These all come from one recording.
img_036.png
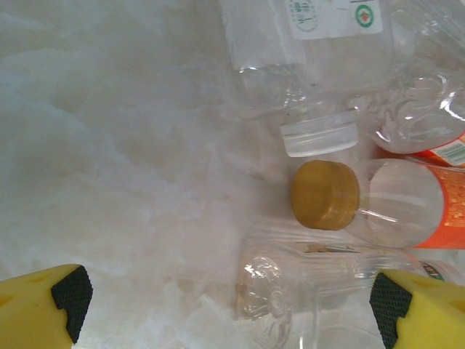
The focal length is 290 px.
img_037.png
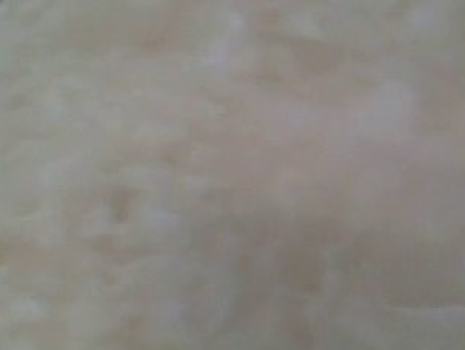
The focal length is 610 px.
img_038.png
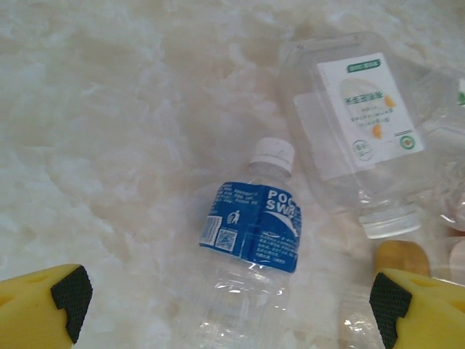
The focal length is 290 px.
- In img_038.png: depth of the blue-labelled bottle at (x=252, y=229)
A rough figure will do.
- Approx. 17cm
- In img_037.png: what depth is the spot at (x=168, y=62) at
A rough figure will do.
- Approx. 23cm
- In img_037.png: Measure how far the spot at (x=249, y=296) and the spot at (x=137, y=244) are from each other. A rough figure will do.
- Approx. 4cm
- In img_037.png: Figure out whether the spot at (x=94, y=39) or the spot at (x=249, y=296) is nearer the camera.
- The spot at (x=249, y=296)
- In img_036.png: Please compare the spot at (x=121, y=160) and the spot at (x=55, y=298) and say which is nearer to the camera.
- The spot at (x=55, y=298)
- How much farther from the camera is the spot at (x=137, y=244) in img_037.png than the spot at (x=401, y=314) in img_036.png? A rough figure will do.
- 11cm
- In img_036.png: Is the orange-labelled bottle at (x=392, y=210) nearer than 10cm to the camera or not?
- No
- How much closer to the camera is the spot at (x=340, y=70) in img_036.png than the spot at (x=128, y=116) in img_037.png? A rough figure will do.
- 9cm
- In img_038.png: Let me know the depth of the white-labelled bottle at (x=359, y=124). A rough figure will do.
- Approx. 21cm
